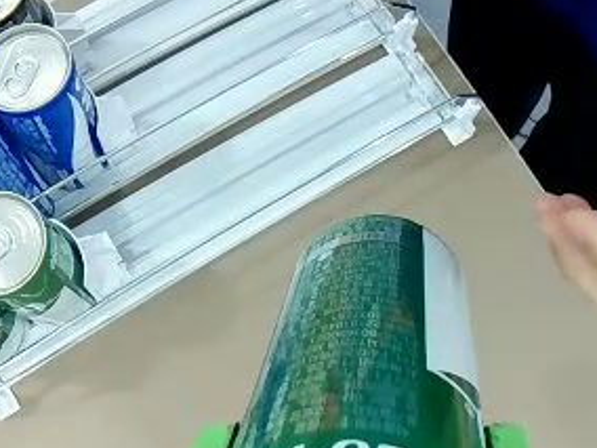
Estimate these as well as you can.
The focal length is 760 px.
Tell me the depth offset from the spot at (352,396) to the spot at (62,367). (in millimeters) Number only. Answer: 352
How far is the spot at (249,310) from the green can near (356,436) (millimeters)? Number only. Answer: 378
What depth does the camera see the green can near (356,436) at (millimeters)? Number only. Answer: 110
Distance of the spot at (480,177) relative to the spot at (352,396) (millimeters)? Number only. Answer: 418
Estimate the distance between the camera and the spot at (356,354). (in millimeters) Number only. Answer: 130
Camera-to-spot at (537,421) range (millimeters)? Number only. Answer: 473
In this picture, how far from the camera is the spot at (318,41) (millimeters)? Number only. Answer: 531
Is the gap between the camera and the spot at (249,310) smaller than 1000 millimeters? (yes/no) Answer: Yes.
